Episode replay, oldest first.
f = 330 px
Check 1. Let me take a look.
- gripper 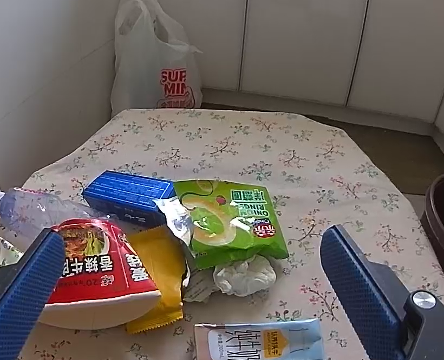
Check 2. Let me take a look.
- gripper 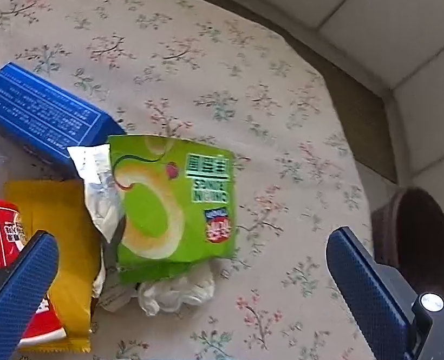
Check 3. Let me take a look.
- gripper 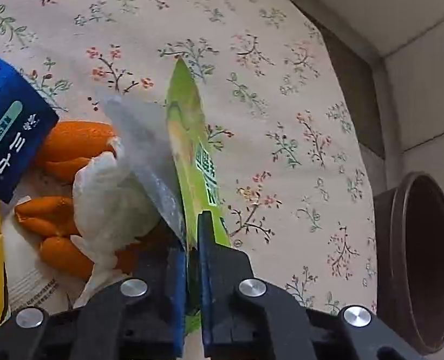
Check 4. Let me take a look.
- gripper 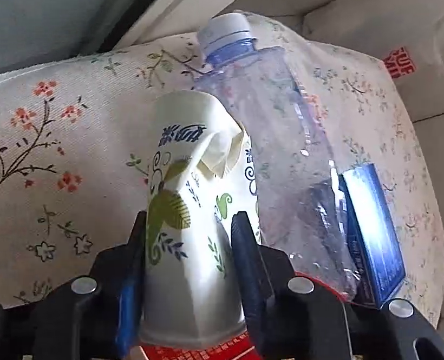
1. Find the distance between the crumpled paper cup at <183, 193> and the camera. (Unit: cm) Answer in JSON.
{"result_cm": 9.6}
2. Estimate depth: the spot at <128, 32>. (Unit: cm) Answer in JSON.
{"result_cm": 16.5}
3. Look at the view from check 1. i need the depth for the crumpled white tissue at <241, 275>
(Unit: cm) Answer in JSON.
{"result_cm": 33.7}
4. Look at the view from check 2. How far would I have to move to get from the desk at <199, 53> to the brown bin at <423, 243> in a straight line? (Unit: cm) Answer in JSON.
{"result_cm": 53.9}
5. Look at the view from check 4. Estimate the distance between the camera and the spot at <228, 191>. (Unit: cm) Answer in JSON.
{"result_cm": 11.1}
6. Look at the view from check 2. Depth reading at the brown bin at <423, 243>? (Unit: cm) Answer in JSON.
{"result_cm": 56.1}
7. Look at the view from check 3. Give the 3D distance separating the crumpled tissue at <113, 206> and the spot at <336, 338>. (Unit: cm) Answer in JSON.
{"result_cm": 10.9}
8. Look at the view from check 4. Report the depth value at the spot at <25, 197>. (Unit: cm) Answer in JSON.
{"result_cm": 12.8}
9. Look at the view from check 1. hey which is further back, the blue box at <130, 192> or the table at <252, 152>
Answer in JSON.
{"result": "table"}
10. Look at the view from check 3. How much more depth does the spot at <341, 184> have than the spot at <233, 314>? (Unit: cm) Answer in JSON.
{"result_cm": 26.2}
